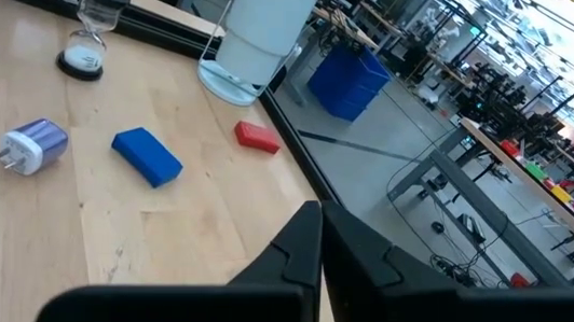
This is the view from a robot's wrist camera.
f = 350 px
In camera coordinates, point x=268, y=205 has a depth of 415 millimeters.
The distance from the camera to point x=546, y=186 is 2015 millimeters.
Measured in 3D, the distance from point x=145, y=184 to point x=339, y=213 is 279 millimeters.
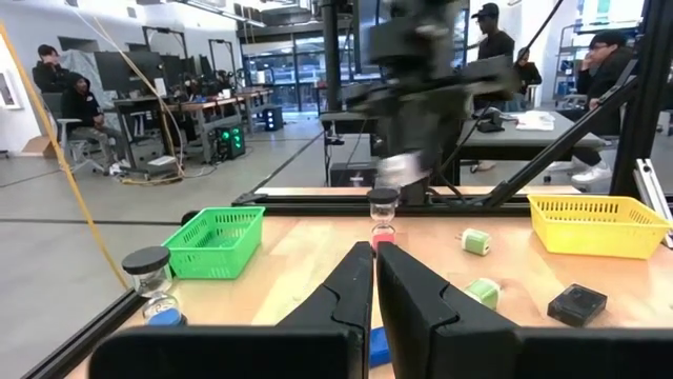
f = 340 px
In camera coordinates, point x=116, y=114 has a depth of 3597 millimeters.
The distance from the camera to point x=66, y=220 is 2953 millimeters.
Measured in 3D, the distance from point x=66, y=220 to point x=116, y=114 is 1256 millimeters.
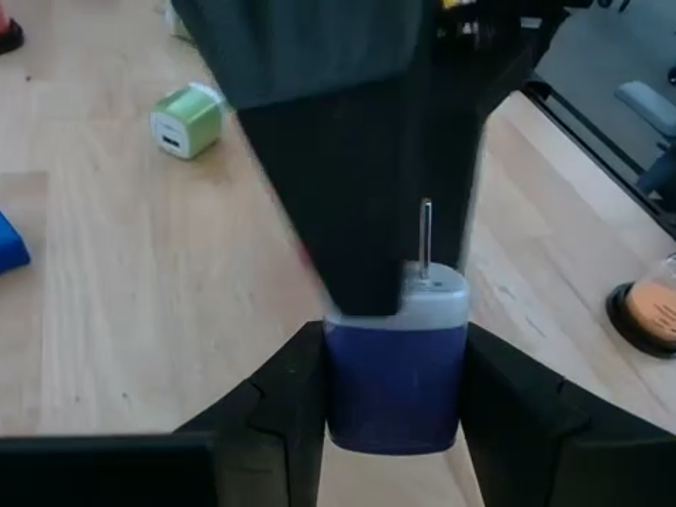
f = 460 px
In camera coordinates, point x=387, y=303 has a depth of 76 millimeters.
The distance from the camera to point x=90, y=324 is 188 millimeters.
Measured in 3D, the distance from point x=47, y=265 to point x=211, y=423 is 182 millimeters.
